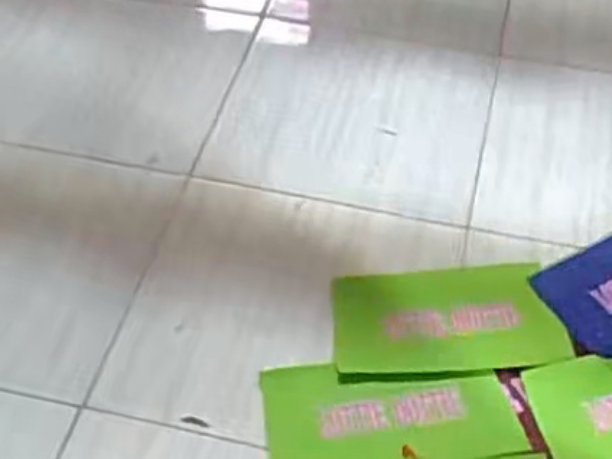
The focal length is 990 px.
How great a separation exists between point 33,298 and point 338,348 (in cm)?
41.7

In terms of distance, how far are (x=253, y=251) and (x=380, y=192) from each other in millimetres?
345

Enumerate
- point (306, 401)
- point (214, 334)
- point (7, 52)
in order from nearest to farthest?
point (306, 401) < point (214, 334) < point (7, 52)

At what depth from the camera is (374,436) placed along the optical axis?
3.853 feet

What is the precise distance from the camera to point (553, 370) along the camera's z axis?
125.0 cm

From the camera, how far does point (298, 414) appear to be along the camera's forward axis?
1.179 m

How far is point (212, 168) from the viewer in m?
1.608

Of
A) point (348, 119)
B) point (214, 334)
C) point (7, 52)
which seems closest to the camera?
point (214, 334)

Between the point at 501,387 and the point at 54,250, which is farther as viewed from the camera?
the point at 54,250

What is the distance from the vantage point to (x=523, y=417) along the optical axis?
1.208m

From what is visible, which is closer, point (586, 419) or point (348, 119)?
point (586, 419)

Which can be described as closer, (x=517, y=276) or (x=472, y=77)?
(x=517, y=276)

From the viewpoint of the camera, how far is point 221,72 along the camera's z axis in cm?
197.8

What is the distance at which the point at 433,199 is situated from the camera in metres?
1.678

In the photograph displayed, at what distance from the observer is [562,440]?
1187 mm

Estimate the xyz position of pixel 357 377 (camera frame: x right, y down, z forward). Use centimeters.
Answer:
(6.4, 18.4, 122.7)

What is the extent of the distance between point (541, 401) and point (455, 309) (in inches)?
6.60

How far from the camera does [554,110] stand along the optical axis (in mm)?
1653

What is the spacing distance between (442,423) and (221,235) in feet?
1.338

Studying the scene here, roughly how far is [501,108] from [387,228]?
1.159 ft

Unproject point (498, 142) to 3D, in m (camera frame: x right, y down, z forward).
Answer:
(0.318, -0.144, 1.635)

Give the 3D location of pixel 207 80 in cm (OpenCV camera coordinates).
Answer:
(-19.9, -30.1, 199.6)

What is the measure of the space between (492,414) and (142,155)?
115.1 cm
